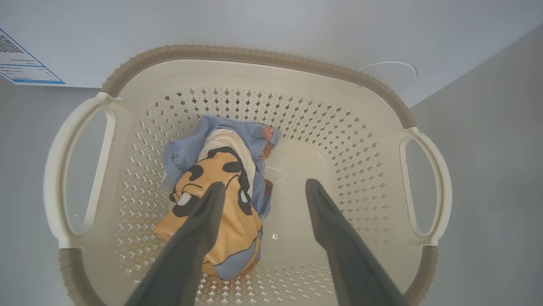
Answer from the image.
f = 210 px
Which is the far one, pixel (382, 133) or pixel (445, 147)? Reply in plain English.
Of pixel (382, 133) and pixel (445, 147), the camera is farther from pixel (445, 147).
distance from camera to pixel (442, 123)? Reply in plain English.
In this image, the depth of pixel (442, 123) is roughly 39.4 cm.
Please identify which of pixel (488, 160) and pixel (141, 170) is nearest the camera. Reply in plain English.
Weighing pixel (488, 160) against pixel (141, 170) for camera distance, the nearer is pixel (141, 170).
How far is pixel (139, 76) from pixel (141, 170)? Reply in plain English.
Pixel (141, 170) lies at a distance from pixel (139, 76) of about 10.0 cm.
